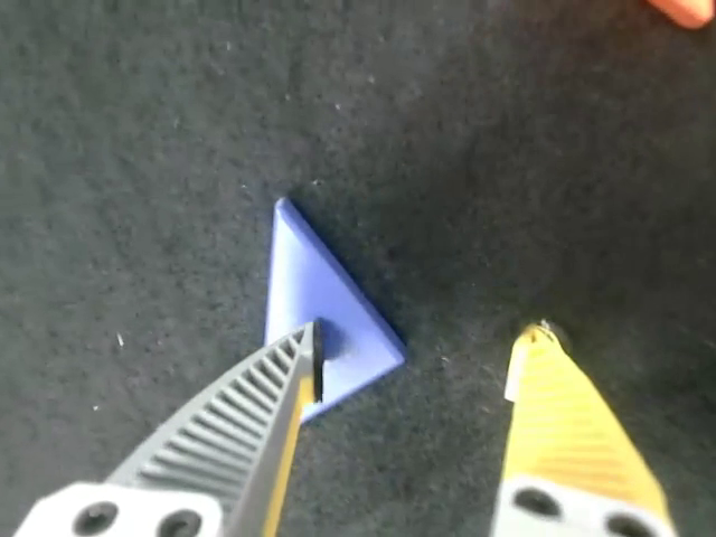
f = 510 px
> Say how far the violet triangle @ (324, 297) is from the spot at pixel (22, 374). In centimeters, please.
About 9.2 centimeters apart.
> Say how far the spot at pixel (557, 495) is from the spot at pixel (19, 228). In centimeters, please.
About 13.2 centimeters apart.
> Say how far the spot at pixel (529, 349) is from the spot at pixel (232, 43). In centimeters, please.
About 9.1 centimeters apart.
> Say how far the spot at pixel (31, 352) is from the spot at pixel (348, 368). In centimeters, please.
About 8.9 centimeters apart.
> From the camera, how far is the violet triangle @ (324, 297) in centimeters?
Close to 12.0 centimeters.
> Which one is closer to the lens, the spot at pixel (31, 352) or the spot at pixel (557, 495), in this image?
The spot at pixel (557, 495), it seems.
